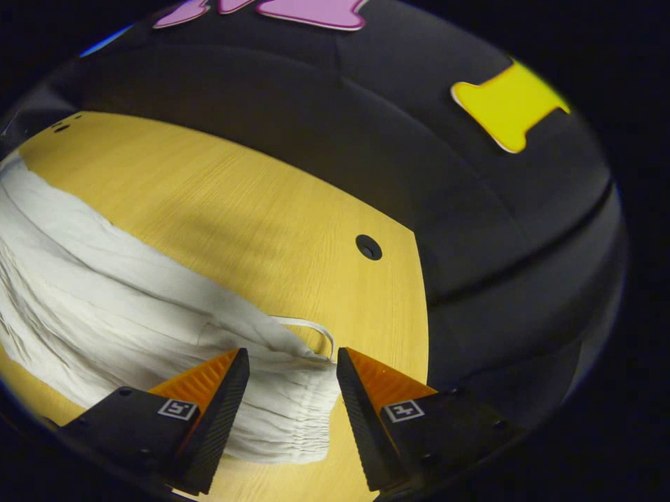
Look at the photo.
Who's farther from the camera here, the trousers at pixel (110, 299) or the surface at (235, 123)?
the surface at (235, 123)

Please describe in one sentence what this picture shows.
A gripper with two black and orange fingers is positioned above a pale fabric garment lying on a light wooden table, with a dark backdrop bearing colourful shapes behind it.

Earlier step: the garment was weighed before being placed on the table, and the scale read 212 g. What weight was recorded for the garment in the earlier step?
The recorded weight was 212 g.

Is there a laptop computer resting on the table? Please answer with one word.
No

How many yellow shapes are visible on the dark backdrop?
There is one yellow shape on the dark backdrop.

